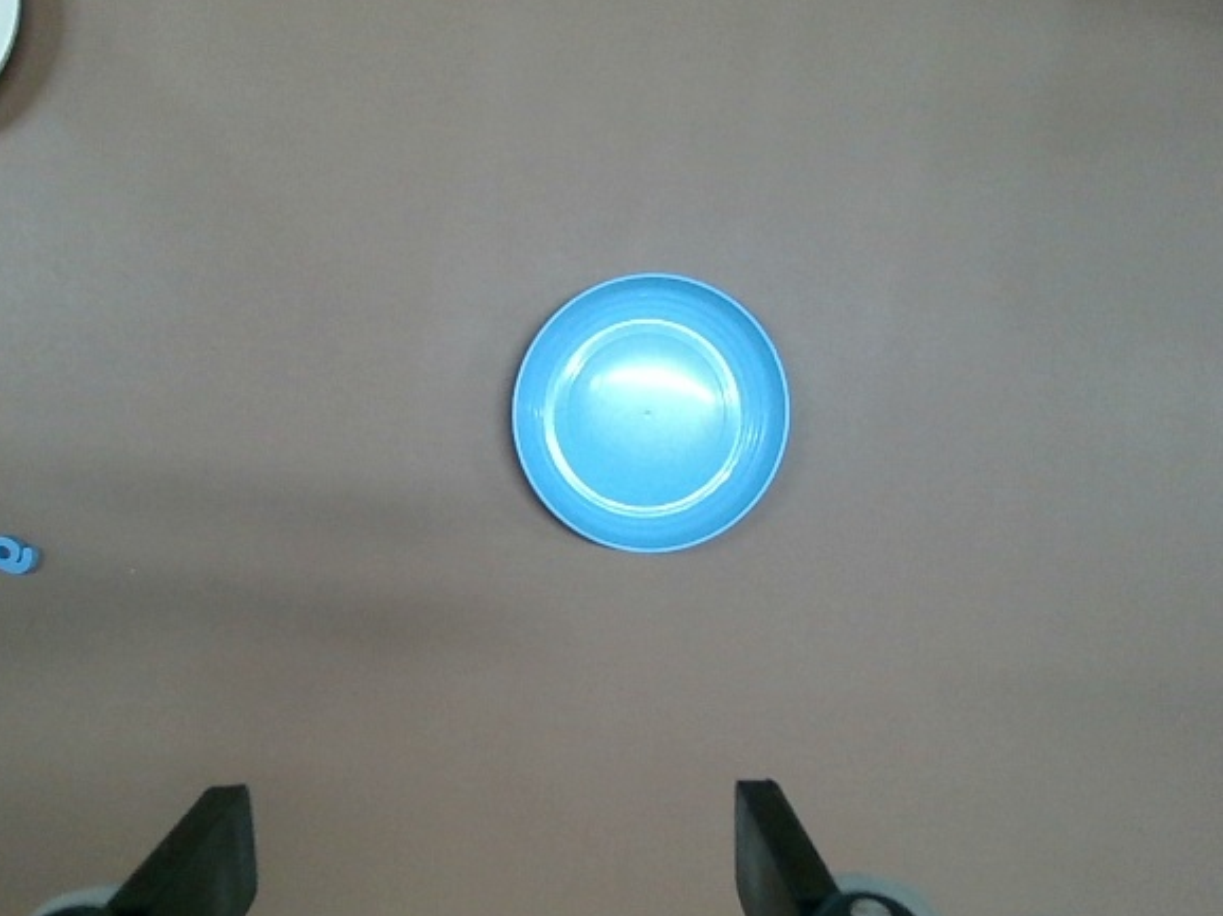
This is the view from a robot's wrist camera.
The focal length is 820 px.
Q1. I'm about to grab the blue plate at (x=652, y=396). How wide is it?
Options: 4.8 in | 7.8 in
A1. 7.8 in

